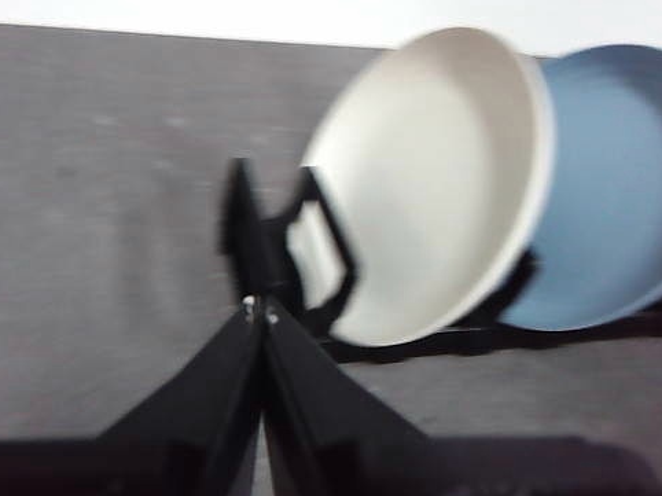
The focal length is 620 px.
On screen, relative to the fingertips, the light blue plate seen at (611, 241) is higher.
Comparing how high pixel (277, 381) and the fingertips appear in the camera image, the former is lower.
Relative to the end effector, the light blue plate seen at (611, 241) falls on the right.
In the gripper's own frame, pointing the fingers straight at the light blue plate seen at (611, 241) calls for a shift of 22.3 cm to the right and 9.6 cm down.
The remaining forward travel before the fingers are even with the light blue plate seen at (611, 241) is 24.8 cm.
